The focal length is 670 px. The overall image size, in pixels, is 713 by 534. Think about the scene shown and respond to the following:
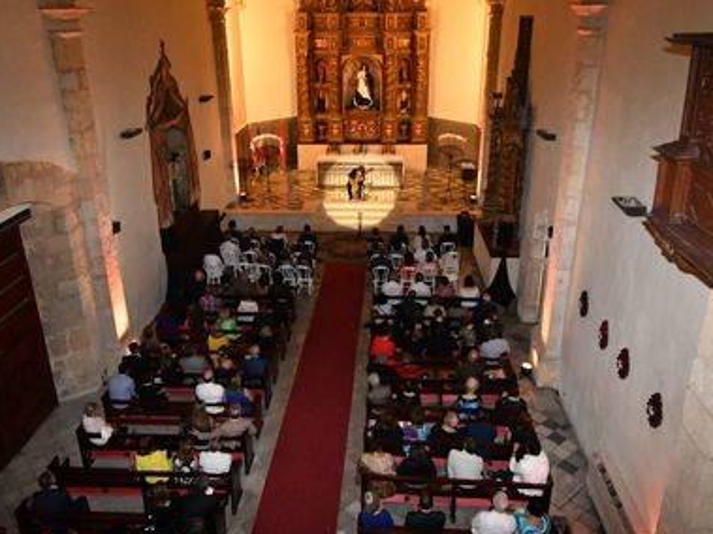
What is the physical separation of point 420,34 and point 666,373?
1861 cm

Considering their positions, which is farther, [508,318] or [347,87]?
[347,87]

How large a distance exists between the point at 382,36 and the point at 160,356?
1645cm

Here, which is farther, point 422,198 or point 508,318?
point 422,198

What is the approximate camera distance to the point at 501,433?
9.63 m

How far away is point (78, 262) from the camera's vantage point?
10.6 meters

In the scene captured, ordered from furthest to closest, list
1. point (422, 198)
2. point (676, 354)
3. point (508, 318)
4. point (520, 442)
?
point (422, 198), point (508, 318), point (520, 442), point (676, 354)

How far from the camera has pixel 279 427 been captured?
34.3 feet

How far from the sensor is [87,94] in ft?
33.9

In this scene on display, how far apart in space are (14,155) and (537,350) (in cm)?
905

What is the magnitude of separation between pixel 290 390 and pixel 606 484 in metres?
5.19

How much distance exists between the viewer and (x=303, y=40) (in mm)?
23504

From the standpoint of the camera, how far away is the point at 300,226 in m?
19.4

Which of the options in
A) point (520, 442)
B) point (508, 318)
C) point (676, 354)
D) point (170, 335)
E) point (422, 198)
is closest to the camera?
point (676, 354)

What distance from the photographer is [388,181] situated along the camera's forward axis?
73.4 feet

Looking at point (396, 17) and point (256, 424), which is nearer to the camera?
point (256, 424)

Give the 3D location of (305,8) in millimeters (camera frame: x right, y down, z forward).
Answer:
(-1795, -9032, 23292)

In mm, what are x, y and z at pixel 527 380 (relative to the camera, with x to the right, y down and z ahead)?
(2974, 1989, 11872)

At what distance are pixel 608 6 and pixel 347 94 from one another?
15.7 metres

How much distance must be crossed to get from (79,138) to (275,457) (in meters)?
5.80

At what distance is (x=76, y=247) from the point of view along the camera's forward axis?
1048 centimetres

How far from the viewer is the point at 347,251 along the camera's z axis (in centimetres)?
1772

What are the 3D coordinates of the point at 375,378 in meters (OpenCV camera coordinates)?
(0.27, 1.69, 10.11)
